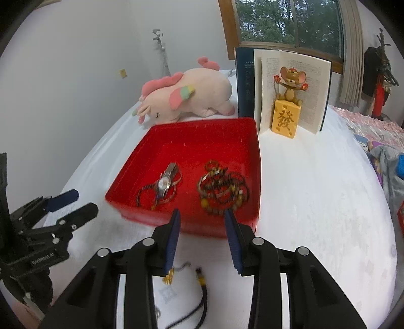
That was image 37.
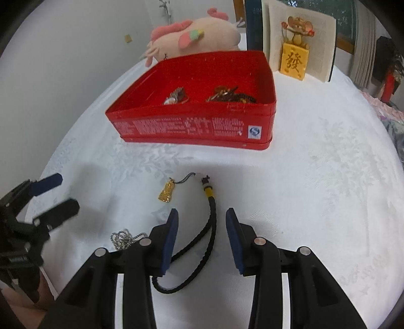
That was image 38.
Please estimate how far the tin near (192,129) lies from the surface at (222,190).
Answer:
About 84 millimetres apart.
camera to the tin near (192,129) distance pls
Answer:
About 189 millimetres.
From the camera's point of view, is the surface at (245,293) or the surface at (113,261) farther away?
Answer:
It would be the surface at (245,293).
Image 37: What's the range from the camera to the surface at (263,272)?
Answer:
54 millimetres, roughly.
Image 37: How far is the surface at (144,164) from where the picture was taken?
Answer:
Depth: 348 millimetres.
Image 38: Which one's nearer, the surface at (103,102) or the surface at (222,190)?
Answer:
The nearer one is the surface at (222,190).
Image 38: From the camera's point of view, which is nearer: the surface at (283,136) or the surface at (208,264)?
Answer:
It's the surface at (208,264).
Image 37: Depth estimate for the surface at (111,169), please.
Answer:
Somewhere near 401 millimetres.
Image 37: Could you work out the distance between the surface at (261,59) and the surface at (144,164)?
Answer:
About 347 millimetres, straight-line.
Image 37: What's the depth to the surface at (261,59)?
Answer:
About 229 millimetres.
